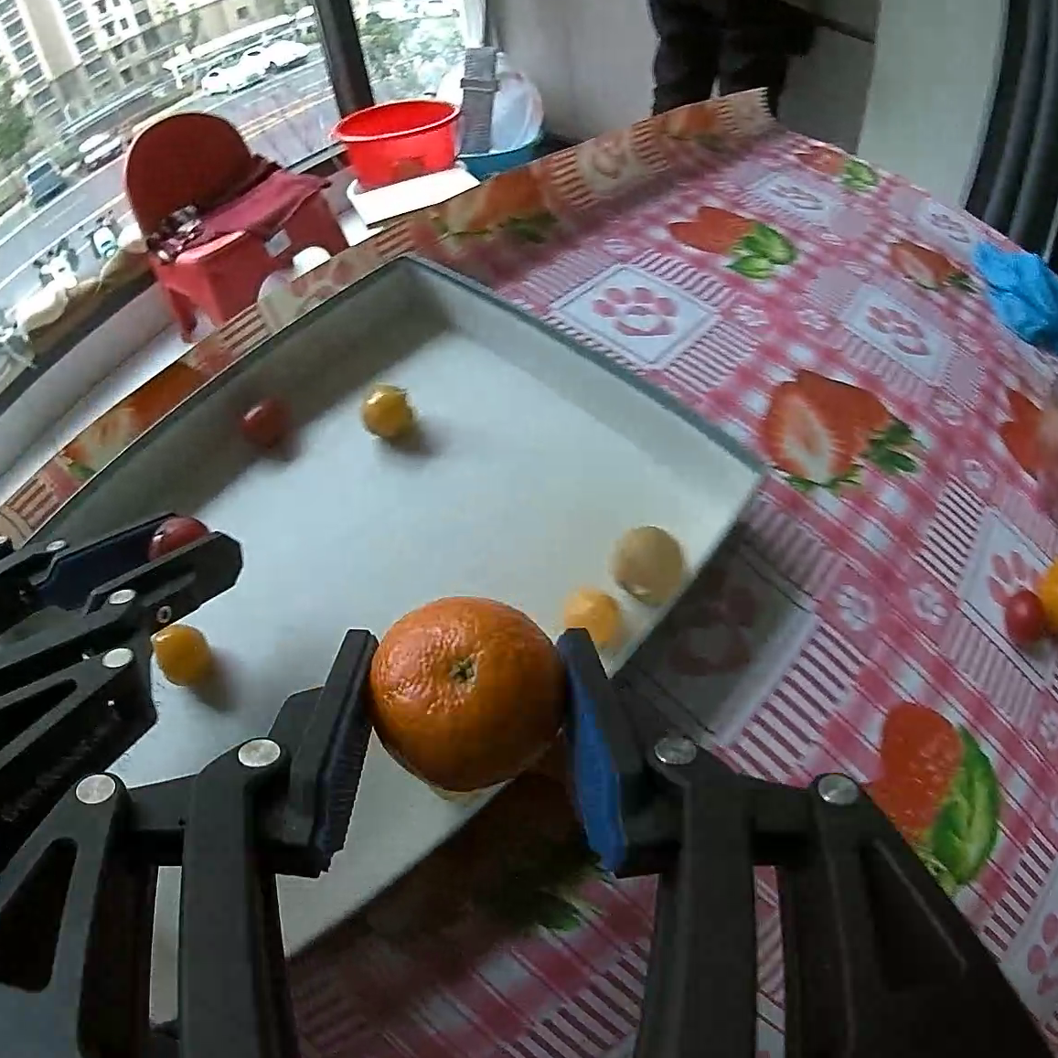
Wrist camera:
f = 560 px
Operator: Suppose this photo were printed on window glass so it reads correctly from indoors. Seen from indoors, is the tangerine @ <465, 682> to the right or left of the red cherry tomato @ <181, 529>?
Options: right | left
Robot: right
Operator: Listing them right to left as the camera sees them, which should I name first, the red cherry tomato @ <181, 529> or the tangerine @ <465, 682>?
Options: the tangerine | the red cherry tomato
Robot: the tangerine
